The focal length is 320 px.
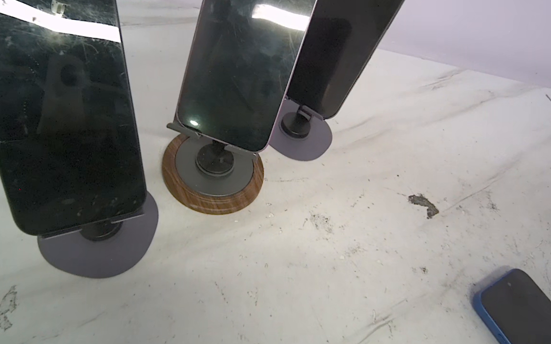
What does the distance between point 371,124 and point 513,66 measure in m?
0.365

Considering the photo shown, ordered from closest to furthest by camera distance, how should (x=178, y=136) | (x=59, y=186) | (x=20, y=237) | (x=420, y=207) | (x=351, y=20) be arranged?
(x=59, y=186) < (x=20, y=237) < (x=351, y=20) < (x=178, y=136) < (x=420, y=207)

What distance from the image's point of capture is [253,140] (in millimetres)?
236

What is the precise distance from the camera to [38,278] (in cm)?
20.3

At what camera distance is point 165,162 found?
0.921 ft

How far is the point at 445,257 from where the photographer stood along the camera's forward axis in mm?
313

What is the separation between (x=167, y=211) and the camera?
260 millimetres

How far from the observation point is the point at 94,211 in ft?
0.590

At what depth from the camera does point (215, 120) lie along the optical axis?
232 mm

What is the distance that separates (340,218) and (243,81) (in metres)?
0.152

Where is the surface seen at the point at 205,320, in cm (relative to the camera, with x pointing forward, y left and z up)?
(21.8, 5.0, -9.8)

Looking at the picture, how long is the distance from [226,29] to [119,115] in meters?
0.091

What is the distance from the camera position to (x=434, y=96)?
0.482m

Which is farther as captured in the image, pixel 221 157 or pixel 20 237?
pixel 221 157

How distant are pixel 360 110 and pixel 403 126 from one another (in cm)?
5.6

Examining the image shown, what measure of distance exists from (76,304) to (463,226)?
35.2cm

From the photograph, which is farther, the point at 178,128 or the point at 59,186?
the point at 178,128

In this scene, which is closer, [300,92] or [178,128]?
[178,128]

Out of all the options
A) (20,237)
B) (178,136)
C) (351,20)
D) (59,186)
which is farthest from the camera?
(178,136)

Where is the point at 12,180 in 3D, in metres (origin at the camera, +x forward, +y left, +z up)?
(0.155, 0.137, -0.004)

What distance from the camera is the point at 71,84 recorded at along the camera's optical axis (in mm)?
161

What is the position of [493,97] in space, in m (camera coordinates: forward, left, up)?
(0.523, -0.323, 0.103)

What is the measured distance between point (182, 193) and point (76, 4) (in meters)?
0.148
